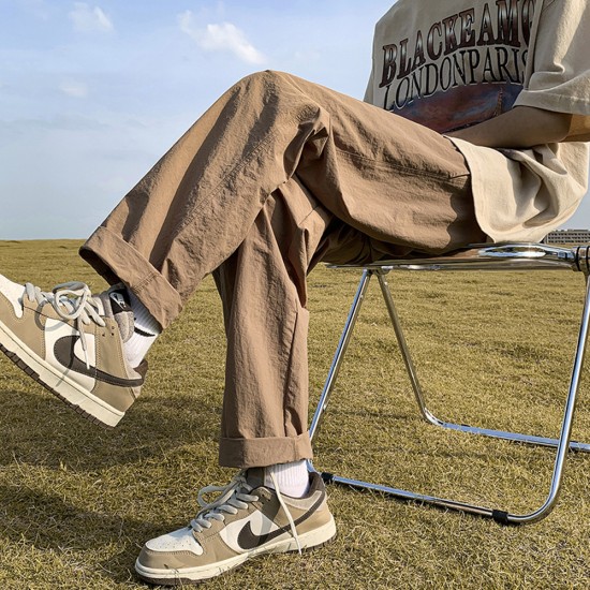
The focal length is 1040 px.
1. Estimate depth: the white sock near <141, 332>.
1.38m or so.
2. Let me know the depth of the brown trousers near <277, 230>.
Around 1.42m.
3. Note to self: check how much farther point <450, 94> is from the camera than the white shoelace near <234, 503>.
Roughly 0.48m farther from the camera.
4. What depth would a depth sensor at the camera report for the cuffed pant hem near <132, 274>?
It's 1.33m away.
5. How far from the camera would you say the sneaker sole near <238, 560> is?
Its depth is about 1.44m.
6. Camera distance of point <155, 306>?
Its depth is about 1.34m.
